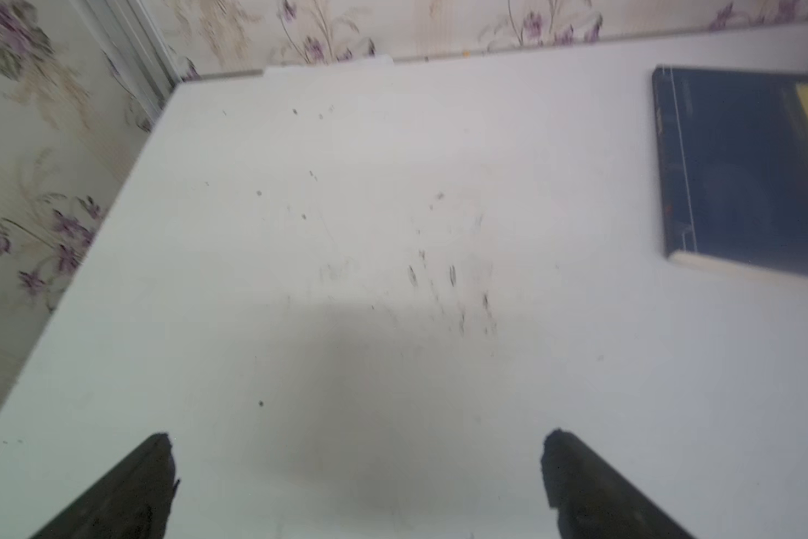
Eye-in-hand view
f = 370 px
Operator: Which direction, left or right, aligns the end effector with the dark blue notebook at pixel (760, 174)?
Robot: Right.
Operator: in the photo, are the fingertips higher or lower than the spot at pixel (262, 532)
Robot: Higher.
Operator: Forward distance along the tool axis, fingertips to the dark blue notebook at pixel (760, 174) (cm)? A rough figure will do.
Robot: 16 cm.
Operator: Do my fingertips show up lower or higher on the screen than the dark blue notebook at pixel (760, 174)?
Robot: Lower.
